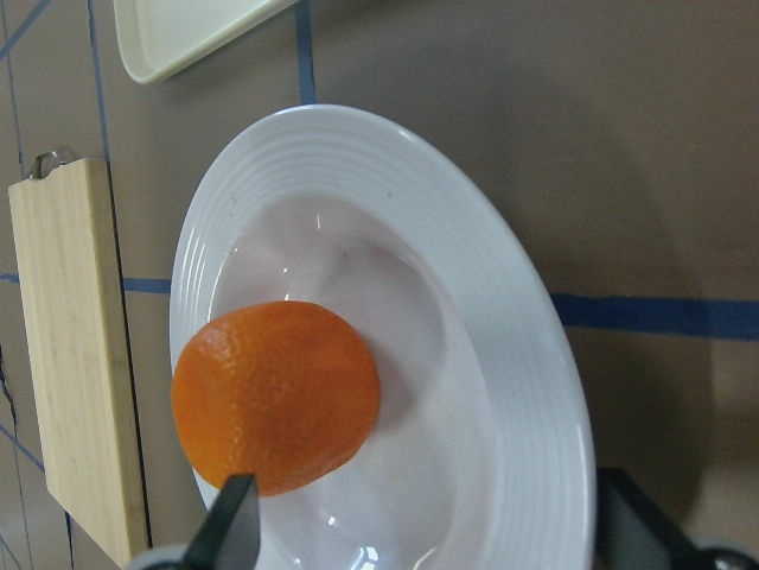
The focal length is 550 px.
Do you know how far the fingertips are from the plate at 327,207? Estimated at 10.3cm.
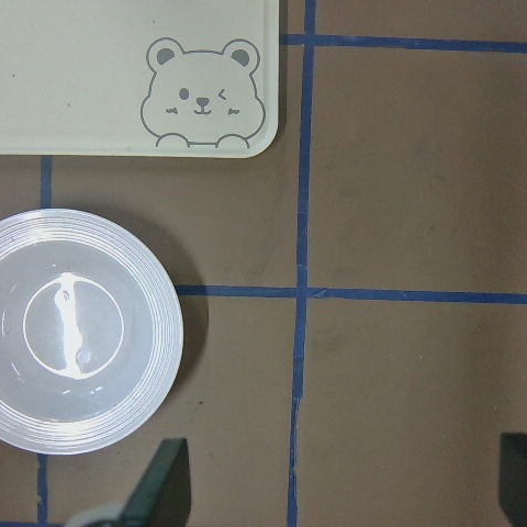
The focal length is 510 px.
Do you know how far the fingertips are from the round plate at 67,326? Estimated at 40.2cm.
